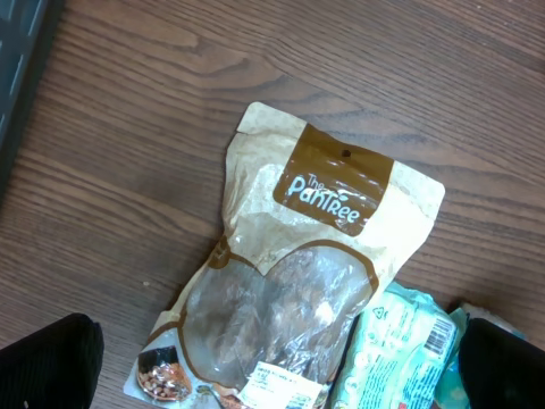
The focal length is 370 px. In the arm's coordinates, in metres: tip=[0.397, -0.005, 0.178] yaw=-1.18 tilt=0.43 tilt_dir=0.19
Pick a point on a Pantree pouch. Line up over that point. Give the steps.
Pantree pouch: at (328, 208)
Where the gripper would land: (253, 248)
Offset right in the image ≈ 0.052 m
Offset up in the image ≈ 0.026 m
Image right, in the arm's axes = (cos(yaw), sin(yaw)) = (cos(-1.18), sin(-1.18)) = (0.381, -0.925)
Image up, in the arm's axes = (-sin(yaw), cos(yaw)) = (0.925, 0.381)
Move = offset right × image right + offset up × image up = 0.052 × (0.381, -0.925) + 0.026 × (0.925, 0.381) = (0.044, -0.038) m
Target = tip + move = (0.397, -0.005) + (0.044, -0.038) = (0.441, -0.043) m
Distance to move = √(0.044² + (-0.038)²) = 0.058 m
Lined up already (within 0.02 m)? 0.058 ≥ 0.02, so no
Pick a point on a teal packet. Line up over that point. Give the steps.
Teal packet: at (404, 335)
Where the gripper would land: (253, 248)
Offset right in the image ≈ 0.113 m
Offset up in the image ≈ -0.067 m
Image right, in the arm's axes = (cos(yaw), sin(yaw)) = (cos(-1.18), sin(-1.18)) = (0.381, -0.925)
Image up, in the arm's axes = (-sin(yaw), cos(yaw)) = (0.925, 0.381)
Move = offset right × image right + offset up × image up = 0.113 × (0.381, -0.925) + (-0.067) × (0.925, 0.381) = (-0.019, -0.130) m
Target = tip + move = (0.397, -0.005) + (-0.019, -0.130) = (0.378, -0.135) m
Distance to move = √((-0.019)² + (-0.130)²) = 0.131 m
Lined up already (within 0.02 m)? 0.131 ≥ 0.02, so no
